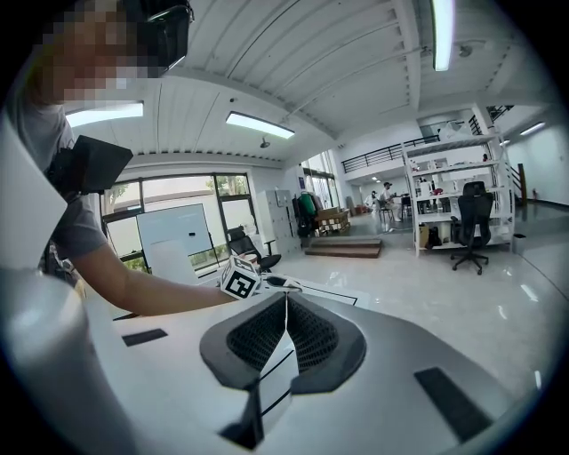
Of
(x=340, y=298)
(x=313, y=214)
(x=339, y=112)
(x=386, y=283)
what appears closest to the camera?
(x=340, y=298)

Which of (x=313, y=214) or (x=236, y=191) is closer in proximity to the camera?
(x=236, y=191)

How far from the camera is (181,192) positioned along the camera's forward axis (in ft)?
8.370

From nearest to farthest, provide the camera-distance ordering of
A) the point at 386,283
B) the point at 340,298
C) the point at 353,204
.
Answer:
the point at 340,298
the point at 386,283
the point at 353,204

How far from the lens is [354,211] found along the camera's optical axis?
18.183 ft

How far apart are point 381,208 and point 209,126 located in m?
4.975

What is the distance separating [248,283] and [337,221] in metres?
3.870

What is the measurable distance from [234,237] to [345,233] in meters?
2.927

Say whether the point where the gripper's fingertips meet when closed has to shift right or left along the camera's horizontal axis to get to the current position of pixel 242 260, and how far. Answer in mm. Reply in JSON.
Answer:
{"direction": "left", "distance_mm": 100}

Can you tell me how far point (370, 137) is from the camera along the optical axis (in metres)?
4.649

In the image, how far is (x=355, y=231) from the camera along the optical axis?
11.689 feet

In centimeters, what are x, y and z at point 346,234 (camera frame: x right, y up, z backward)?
(168.7, -18.4, -350.5)

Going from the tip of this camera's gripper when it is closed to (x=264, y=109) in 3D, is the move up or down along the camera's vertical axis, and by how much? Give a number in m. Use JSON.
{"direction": "up", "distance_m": 1.949}

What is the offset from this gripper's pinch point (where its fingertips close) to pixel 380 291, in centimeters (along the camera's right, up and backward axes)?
(126.2, -79.8, -135.3)

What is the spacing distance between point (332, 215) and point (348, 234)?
744 mm

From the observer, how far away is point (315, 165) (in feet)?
16.777

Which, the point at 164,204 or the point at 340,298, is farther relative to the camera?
the point at 164,204

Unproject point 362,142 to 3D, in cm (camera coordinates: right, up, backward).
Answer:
(342.7, 376.5, -490.1)

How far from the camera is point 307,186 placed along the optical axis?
16.633 feet

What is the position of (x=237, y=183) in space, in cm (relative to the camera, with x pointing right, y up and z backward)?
(-130.6, 122.4, -353.0)

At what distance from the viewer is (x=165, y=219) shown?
1.842 m

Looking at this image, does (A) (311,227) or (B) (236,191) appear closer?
(B) (236,191)

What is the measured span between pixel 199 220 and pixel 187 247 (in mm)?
537

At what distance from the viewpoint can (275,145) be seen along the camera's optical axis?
3030mm

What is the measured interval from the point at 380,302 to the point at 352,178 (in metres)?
5.395

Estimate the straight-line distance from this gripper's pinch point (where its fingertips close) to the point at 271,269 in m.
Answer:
3.119

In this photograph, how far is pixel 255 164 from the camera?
3.483m
